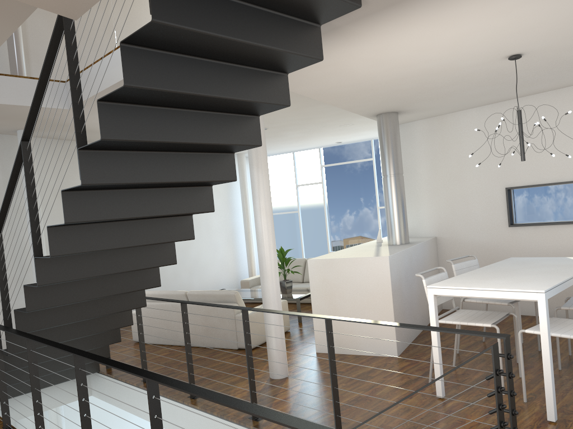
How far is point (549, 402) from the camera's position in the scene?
8.85ft

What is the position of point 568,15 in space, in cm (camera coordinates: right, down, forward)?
(153, -115, 269)

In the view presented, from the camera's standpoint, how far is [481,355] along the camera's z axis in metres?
3.94

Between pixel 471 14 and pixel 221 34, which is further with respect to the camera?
pixel 471 14

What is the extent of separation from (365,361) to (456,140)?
2740 millimetres

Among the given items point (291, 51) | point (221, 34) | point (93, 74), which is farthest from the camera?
point (93, 74)

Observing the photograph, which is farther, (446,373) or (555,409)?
(555,409)

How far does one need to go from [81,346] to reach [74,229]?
1596mm

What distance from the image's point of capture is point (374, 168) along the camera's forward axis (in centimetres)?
865

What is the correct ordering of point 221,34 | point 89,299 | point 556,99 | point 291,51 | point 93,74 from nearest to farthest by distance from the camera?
1. point 221,34
2. point 291,51
3. point 89,299
4. point 93,74
5. point 556,99

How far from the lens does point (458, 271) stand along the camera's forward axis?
13.3 ft

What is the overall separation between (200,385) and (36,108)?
2.33 m

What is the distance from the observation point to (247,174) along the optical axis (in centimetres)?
939

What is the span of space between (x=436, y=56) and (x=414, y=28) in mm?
629

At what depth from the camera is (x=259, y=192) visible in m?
3.80

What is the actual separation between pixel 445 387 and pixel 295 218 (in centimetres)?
633

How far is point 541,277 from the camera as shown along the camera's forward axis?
10.0 ft

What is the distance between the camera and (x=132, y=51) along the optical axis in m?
1.95

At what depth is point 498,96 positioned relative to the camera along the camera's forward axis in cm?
478

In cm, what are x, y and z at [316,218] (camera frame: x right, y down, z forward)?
(56, -18, 929)

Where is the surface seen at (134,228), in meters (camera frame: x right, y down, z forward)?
(-0.91, 0.00, 2.98)

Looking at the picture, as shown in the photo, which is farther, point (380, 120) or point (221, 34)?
point (380, 120)

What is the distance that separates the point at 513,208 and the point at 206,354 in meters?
3.46
